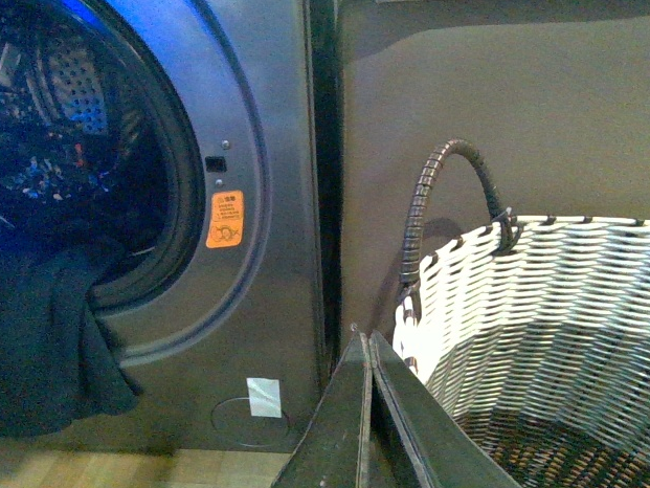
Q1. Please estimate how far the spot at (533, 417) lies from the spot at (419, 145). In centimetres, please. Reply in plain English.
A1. Between the spot at (533, 417) and the spot at (419, 145), the distance is 37.4 centimetres.

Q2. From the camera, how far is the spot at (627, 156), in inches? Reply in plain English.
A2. The z-distance from the camera to the spot at (627, 156) is 14.7 inches.

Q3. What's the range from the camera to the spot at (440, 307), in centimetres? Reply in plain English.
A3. From the viewpoint of this photo, the spot at (440, 307) is 33.4 centimetres away.

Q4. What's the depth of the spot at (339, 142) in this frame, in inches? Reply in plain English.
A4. From where the picture was taken, the spot at (339, 142) is about 15.5 inches away.

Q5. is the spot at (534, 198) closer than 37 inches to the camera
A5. Yep

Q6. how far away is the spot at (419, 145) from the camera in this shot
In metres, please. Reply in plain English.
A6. The camera is separated from the spot at (419, 145) by 0.382 metres.

